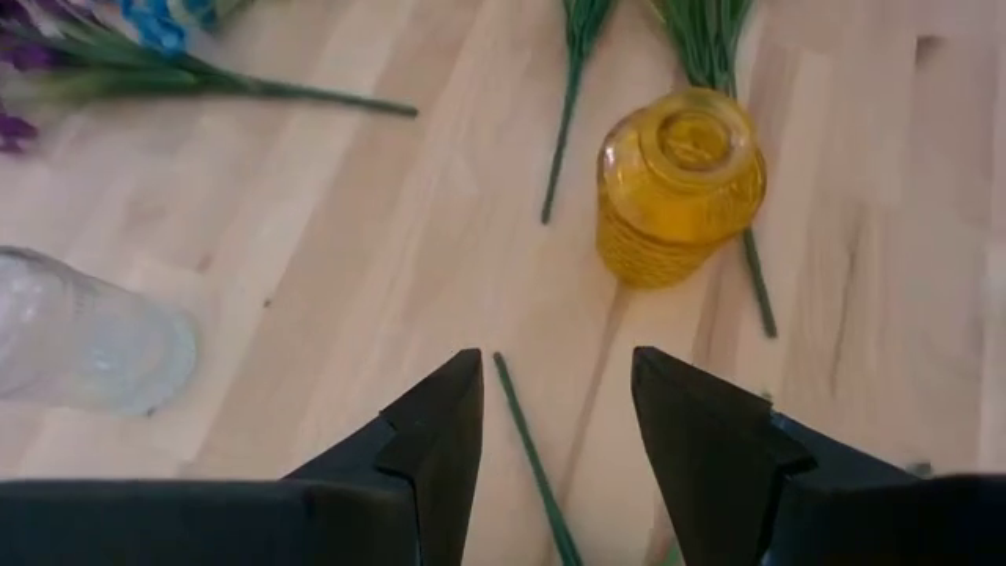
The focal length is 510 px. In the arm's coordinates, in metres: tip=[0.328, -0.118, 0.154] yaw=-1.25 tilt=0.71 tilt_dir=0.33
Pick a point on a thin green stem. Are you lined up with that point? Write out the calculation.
Thin green stem: at (532, 456)
Going straight down, the gripper lands at: (533, 435)
Gap right in the picture ~ 0.000 m
Gap up in the picture ~ -0.010 m
Picture right, in the arm's axes = (cos(yaw), sin(yaw)) = (cos(-1.25), sin(-1.25)) = (0.315, -0.949)
Picture up, in the arm's axes = (-sin(yaw), cos(yaw)) = (0.949, 0.315)
Move = gap right * picture right + gap up * picture up = 0.000 * (0.315, -0.949) + (-0.010) * (0.949, 0.315) = (-0.009, -0.003) m
Goal = tip + move = (0.328, -0.118) + (-0.009, -0.003) = (0.319, -0.121) m
Length of the move = sqrt((-0.009)**2 + (-0.003)**2) = 0.009 m
Lined up (within 0.02 m)? 0.009 < 0.02, so yes
